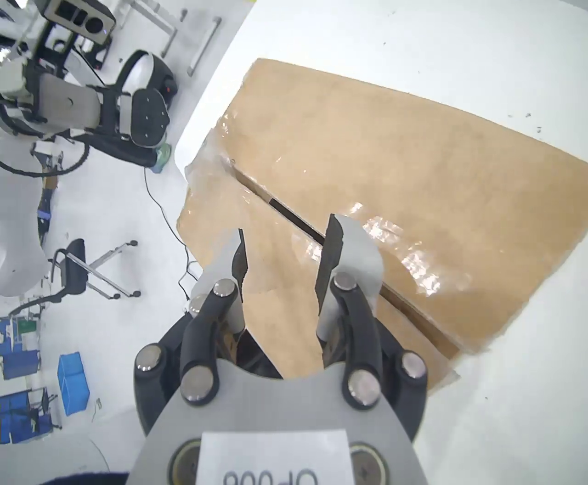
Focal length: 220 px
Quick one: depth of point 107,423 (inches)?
15 in
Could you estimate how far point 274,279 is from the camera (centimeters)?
19 cm
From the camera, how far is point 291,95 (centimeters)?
20 cm
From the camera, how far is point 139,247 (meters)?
1.88 m
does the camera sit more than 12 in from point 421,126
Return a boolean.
false
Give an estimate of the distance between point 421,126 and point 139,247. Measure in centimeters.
223 cm
